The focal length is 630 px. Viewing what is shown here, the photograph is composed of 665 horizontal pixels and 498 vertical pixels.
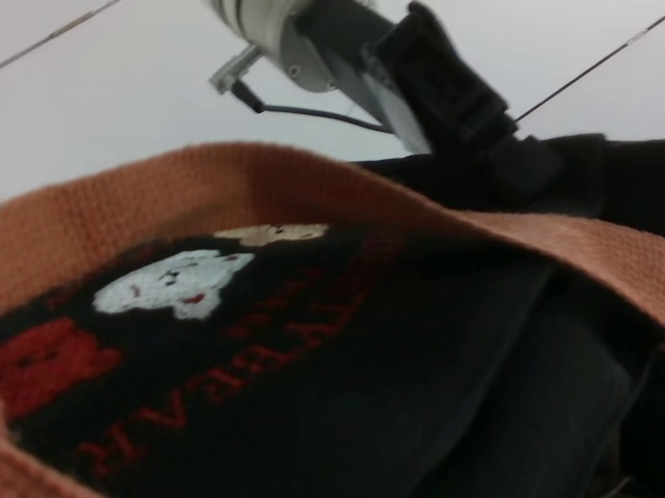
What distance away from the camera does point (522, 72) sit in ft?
2.872

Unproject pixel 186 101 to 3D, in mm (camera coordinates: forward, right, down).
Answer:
(710, -172, -168)

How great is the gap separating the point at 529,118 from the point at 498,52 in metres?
0.105

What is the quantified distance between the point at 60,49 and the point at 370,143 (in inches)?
14.80

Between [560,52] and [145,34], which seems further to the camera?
[560,52]

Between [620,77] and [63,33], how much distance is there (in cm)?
71.3

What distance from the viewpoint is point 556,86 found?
90.7 cm

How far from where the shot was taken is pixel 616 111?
33.07 inches

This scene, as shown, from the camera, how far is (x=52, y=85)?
65.2cm

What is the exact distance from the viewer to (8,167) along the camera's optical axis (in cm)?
66.7

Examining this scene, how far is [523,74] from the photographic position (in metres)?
0.878

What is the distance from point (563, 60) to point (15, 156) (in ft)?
2.348

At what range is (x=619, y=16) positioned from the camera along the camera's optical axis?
906mm

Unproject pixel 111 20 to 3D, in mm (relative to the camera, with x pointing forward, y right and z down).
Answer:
(649, -233, -236)

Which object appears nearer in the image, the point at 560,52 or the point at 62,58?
the point at 62,58

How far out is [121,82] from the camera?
0.676m

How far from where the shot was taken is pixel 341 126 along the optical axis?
798 mm

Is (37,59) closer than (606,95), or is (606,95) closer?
(37,59)

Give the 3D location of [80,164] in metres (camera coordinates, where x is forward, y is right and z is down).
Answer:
(0.693, -0.283, -0.094)

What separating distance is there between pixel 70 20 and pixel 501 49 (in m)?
0.532

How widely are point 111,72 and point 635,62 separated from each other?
700 millimetres
